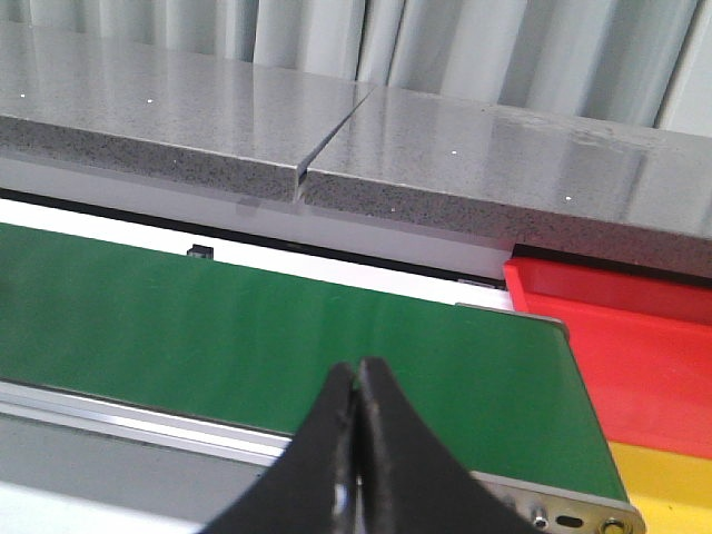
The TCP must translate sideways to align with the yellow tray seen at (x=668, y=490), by 188 mm right.
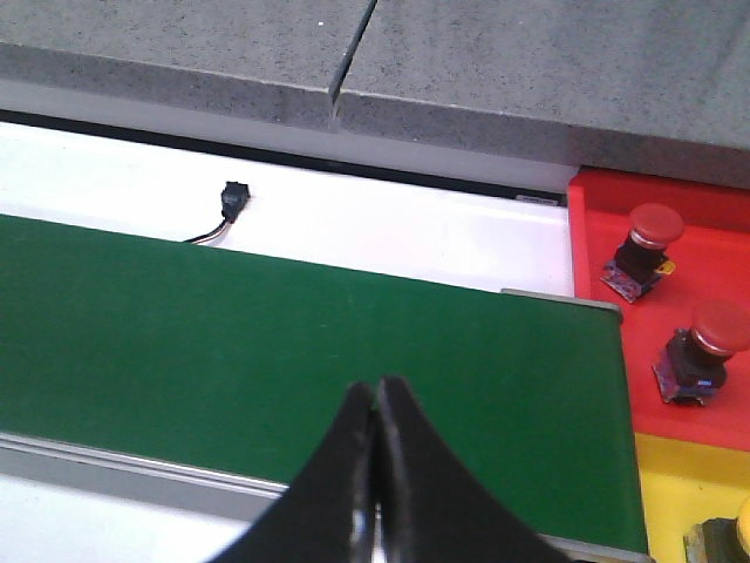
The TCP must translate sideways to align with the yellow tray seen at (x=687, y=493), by 195 mm right.
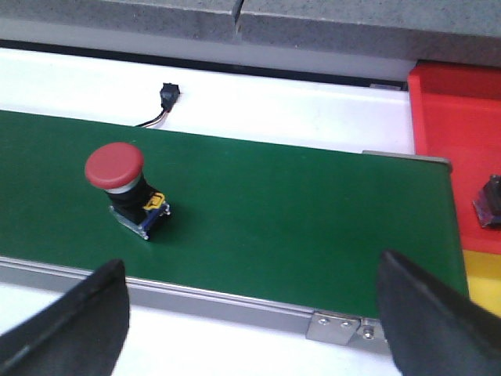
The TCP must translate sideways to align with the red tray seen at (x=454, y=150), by 228 mm right.
